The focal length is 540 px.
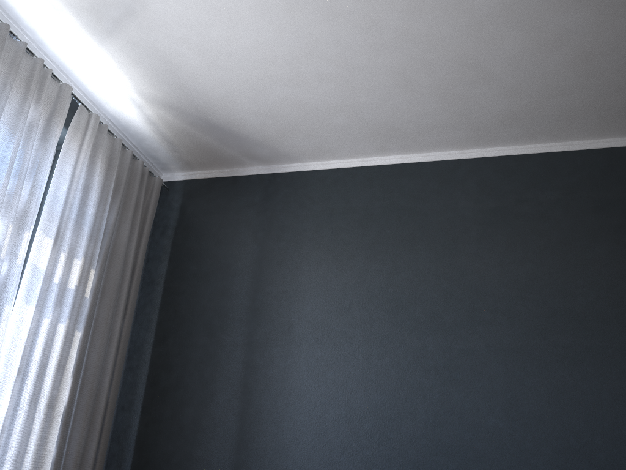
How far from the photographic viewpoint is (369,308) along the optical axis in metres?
3.34

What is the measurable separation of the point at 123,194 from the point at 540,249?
8.30 feet

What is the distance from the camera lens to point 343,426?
10.2 ft

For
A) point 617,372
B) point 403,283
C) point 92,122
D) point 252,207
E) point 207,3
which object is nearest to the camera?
point 207,3

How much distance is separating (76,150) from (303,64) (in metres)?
1.33

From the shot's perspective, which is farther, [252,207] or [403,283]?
[252,207]

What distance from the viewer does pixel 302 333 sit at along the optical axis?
338 cm

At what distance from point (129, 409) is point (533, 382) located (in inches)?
96.1

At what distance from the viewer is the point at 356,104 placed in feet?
10.6

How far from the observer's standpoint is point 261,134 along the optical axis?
3.57m

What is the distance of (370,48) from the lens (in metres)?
2.80

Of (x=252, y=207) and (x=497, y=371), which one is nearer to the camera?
(x=497, y=371)

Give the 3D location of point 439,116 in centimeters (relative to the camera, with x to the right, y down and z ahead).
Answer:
(77, -77, 328)

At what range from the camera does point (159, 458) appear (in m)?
3.29

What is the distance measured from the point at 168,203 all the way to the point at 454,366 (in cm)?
234

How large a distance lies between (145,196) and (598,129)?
2904mm

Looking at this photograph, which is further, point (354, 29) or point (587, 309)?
point (587, 309)

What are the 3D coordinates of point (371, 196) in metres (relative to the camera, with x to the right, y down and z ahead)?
(0.39, -0.32, 3.64)

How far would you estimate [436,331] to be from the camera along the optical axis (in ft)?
10.4

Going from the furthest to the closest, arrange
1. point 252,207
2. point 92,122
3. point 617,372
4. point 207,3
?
point 252,207 > point 92,122 > point 617,372 > point 207,3

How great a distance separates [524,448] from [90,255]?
101 inches

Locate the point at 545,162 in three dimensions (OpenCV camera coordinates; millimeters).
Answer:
(1473, -514, 3433)

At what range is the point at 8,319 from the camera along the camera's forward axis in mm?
2458
